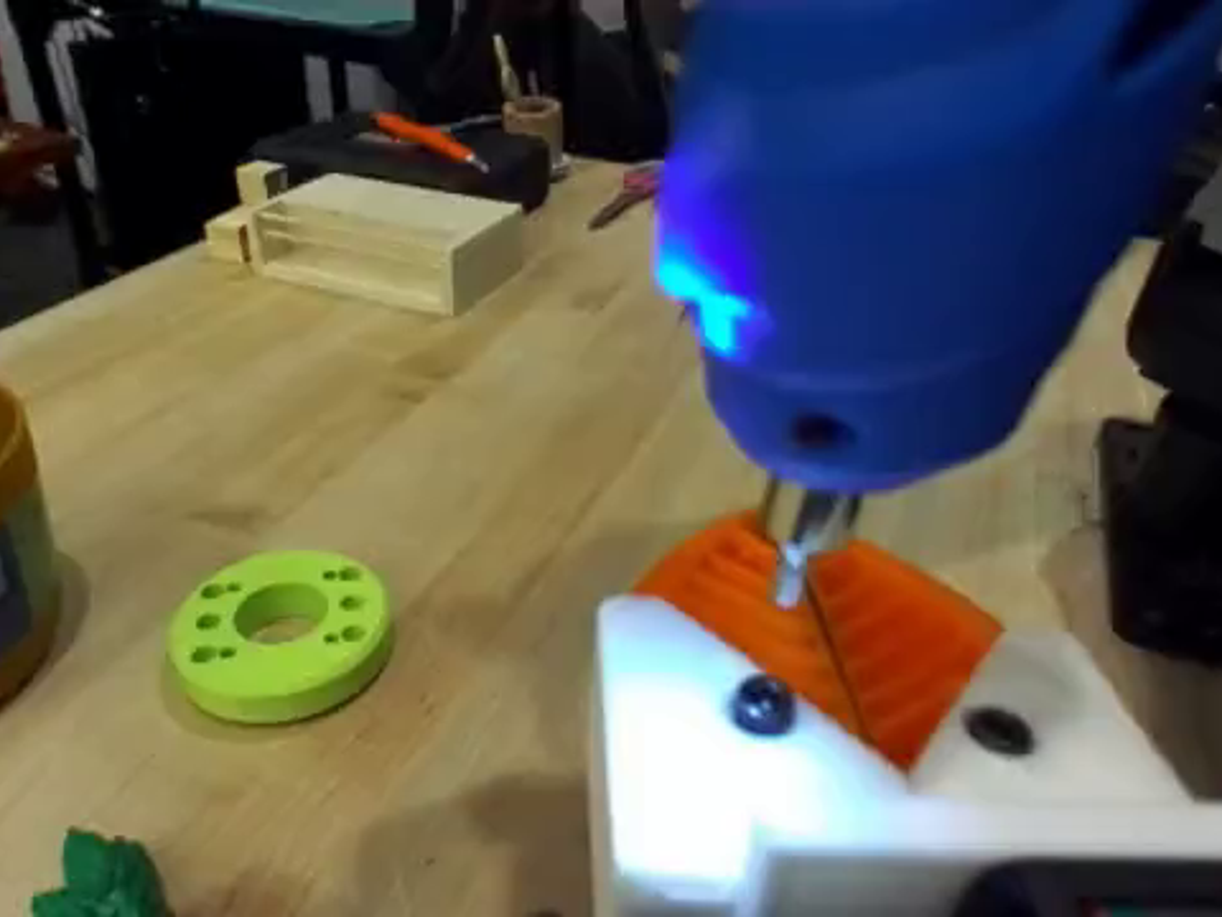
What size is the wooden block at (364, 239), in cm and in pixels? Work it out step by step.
Real size: about 21.5 cm
Edge pixels: (250, 220), (521, 267)
Apparent size = sqrt((521 - 250)^2 + (267 - 220)^2) = 275 px
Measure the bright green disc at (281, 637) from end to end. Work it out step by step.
Real size: about 8.7 cm
Edge pixels: (168, 645), (391, 630)
Apparent size = sqrt((391 - 168)^2 + (645 - 630)^2) = 224 px
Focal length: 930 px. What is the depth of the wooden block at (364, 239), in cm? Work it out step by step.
Depth = focal length * real size / apparent size = 930 * 21.5 / 275 = 72.7 cm
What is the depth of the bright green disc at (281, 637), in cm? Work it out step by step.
Depth = focal length * real size / apparent size = 930 * 8.7 / 224 = 36.1 cm
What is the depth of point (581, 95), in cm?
179.4
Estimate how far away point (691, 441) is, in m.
0.54
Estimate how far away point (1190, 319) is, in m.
0.38
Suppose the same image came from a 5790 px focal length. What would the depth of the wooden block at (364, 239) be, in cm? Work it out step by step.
Depth = focal length * real size / apparent size = 5790 * 21.5 / 275 = 452.7 cm
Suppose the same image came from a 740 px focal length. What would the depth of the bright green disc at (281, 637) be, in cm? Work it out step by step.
Depth = focal length * real size / apparent size = 740 * 8.7 / 224 = 28.7 cm
